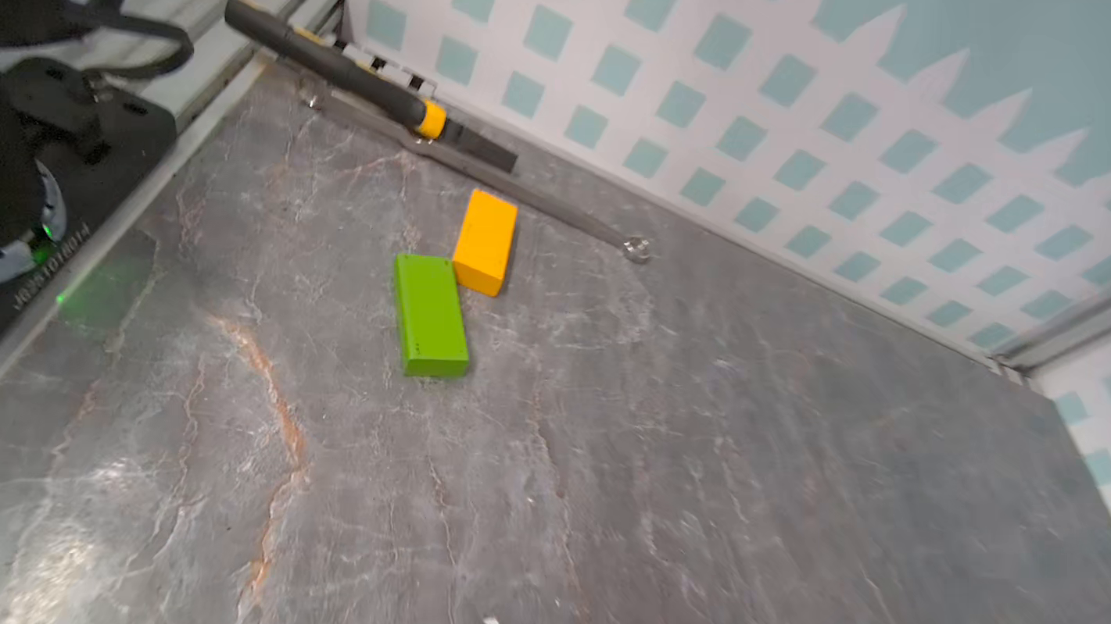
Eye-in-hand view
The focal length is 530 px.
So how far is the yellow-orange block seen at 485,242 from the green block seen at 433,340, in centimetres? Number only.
7.5
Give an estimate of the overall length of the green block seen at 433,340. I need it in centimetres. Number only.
6.2
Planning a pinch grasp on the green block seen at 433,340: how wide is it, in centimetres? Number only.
3.1
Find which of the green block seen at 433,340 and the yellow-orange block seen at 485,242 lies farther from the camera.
yellow-orange block
